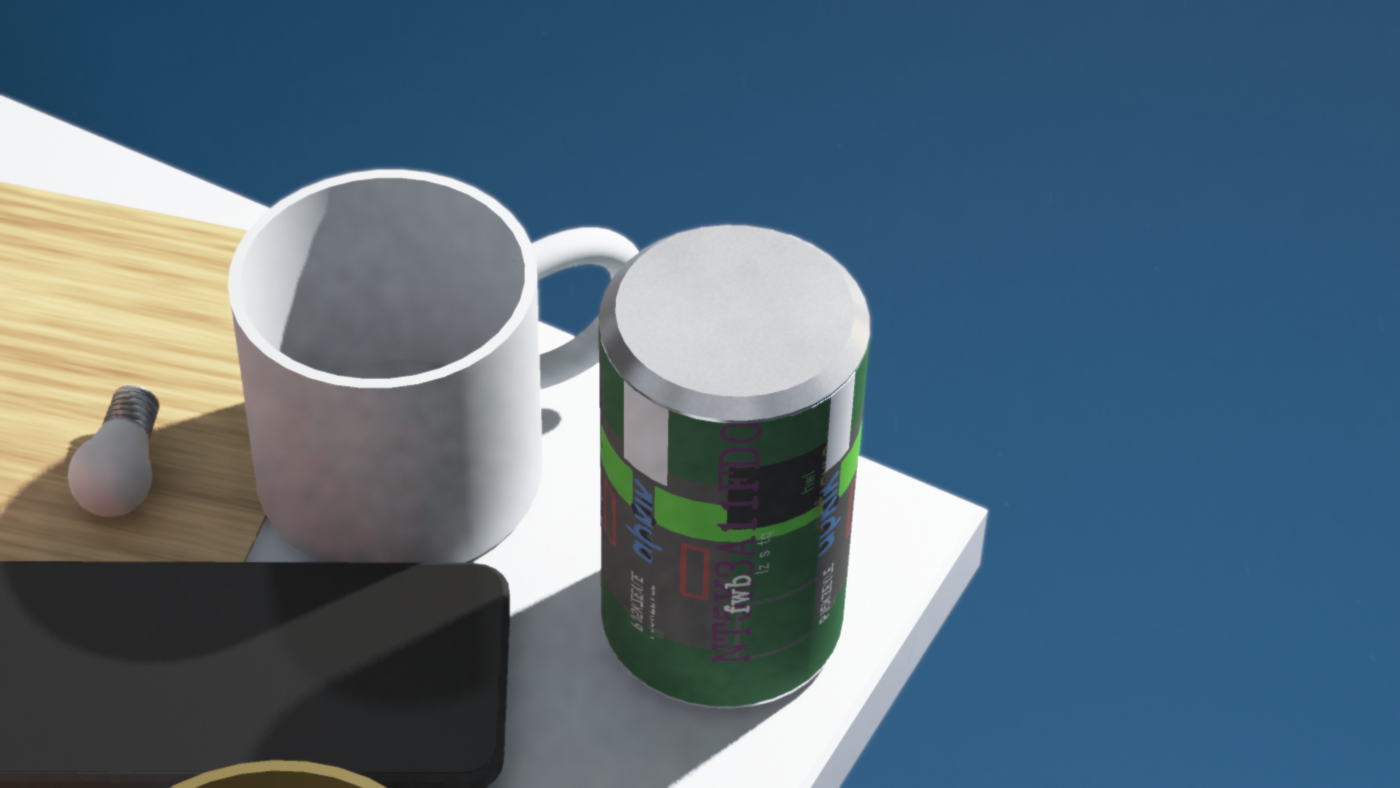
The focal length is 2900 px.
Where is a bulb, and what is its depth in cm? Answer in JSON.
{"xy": [117, 456], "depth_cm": 79.6}
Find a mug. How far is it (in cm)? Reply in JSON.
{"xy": [391, 315], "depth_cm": 83.4}
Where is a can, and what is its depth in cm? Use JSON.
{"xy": [728, 461], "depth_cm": 69.4}
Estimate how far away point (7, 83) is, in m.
2.22
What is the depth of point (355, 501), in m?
0.78
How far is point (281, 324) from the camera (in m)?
0.81
